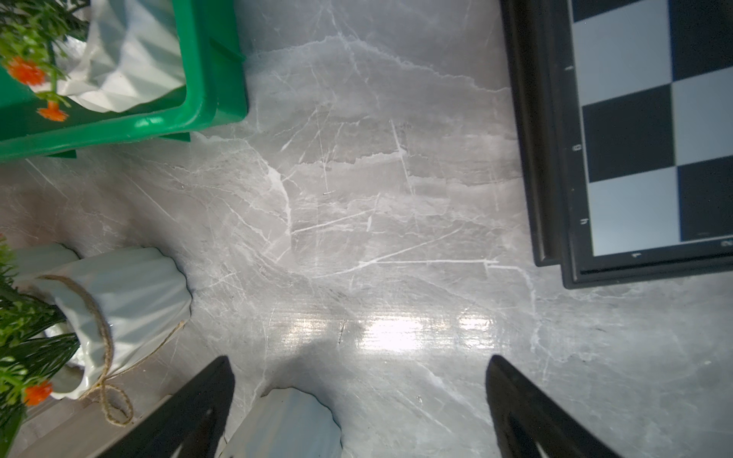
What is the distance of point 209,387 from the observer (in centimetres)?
8.2

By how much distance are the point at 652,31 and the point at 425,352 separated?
212 mm

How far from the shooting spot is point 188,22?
136 millimetres

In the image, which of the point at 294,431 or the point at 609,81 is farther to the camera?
the point at 294,431

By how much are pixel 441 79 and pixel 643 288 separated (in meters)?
0.181

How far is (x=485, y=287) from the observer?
0.186 meters

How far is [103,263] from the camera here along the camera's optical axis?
20.2 centimetres

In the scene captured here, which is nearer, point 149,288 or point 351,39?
point 351,39

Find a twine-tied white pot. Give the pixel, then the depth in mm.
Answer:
[131, 294], 197 mm

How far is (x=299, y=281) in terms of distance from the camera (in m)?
0.218

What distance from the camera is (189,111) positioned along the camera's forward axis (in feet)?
0.469

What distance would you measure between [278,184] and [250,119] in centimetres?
5.1

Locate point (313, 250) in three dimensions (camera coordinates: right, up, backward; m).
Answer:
(-0.037, -0.020, -0.210)

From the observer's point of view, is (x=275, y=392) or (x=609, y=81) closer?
(x=609, y=81)

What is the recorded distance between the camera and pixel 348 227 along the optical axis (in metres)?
0.201

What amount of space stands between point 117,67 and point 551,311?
298 millimetres

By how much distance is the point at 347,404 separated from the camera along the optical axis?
22.8 centimetres

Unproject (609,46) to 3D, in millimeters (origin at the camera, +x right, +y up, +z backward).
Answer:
(116, 77, -119)
